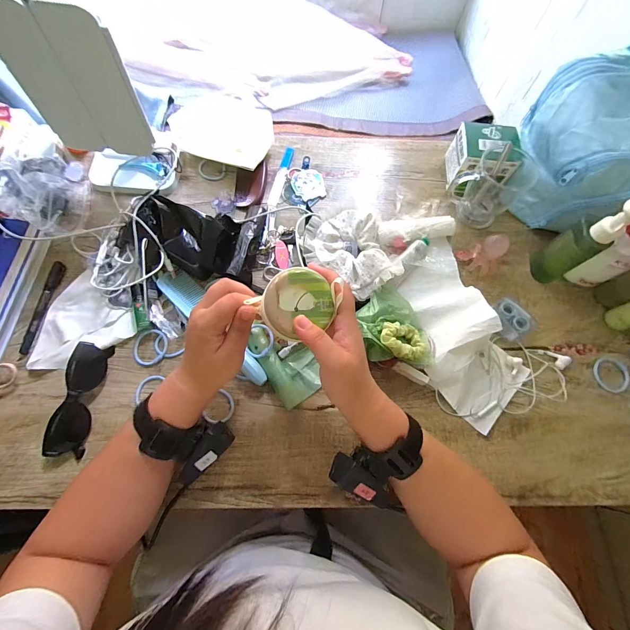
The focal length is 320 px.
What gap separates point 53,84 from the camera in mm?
392

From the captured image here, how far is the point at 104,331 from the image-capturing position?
1.475 feet

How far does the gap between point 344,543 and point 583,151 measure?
604 millimetres

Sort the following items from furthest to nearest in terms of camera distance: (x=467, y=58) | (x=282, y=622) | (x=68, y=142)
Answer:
(x=467, y=58), (x=68, y=142), (x=282, y=622)

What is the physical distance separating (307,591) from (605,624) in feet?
4.441

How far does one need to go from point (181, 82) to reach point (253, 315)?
2.573ft

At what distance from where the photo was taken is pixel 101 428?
407 mm

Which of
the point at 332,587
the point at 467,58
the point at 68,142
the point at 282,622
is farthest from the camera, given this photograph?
the point at 467,58

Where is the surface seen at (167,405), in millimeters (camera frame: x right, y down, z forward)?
(-154, 94, 329)

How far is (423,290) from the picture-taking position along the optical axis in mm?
484

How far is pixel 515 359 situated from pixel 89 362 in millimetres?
580

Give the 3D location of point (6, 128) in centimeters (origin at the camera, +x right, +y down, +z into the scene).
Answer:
(-49.5, -29.9, 50.7)

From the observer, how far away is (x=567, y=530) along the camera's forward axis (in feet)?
3.501

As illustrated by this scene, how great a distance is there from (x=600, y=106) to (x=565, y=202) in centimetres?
11.8

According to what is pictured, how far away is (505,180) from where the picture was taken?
0.511 meters

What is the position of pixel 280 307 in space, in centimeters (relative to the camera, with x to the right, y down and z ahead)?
(-3.3, -0.7, 30.2)

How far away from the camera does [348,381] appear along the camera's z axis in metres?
0.297

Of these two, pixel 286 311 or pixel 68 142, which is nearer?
pixel 286 311

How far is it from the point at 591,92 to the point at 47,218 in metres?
0.739

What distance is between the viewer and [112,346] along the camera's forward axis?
1.434 feet

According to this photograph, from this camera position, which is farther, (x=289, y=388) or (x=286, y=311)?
(x=289, y=388)

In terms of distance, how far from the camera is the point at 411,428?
12.92 inches
